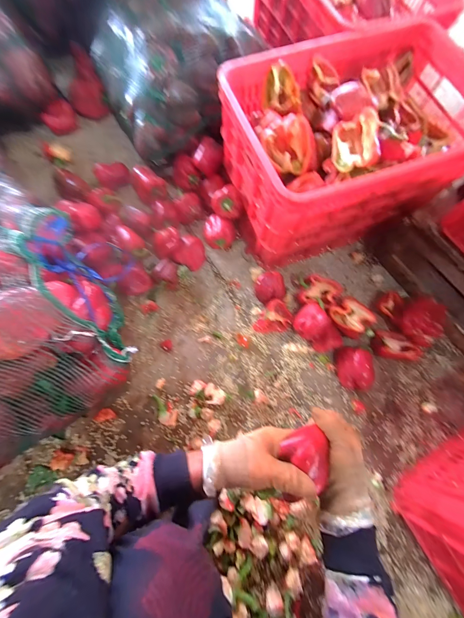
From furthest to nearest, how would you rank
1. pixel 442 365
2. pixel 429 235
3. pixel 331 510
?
pixel 442 365 > pixel 429 235 > pixel 331 510

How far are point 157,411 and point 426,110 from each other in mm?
983

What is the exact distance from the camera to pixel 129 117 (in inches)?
25.02

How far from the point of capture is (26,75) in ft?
2.111

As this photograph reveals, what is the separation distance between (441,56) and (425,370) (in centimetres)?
72.6

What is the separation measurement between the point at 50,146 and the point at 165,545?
0.999 m

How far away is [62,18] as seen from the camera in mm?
769

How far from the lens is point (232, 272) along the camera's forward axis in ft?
2.178

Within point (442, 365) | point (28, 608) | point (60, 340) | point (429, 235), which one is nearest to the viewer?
point (28, 608)

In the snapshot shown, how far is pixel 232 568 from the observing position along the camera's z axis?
1.524 ft

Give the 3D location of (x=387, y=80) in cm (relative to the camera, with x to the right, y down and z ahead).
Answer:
(34.9, -51.4, 54.1)

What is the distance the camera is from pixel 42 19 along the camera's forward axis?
2.490 ft

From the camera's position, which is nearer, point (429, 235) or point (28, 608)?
point (28, 608)

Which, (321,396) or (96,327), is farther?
(321,396)

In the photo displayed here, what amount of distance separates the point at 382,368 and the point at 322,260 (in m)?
0.323

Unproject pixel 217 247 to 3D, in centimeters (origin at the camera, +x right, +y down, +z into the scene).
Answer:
(-4.0, -16.9, 65.9)

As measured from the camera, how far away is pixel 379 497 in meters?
0.548

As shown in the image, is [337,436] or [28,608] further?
[337,436]

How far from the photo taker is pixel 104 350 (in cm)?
40.0

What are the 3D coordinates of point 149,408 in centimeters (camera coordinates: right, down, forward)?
(-20.0, 23.9, 57.1)

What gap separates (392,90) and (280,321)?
1.883 ft

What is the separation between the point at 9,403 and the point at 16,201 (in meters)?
0.371

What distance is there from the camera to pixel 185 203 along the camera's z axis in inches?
26.15
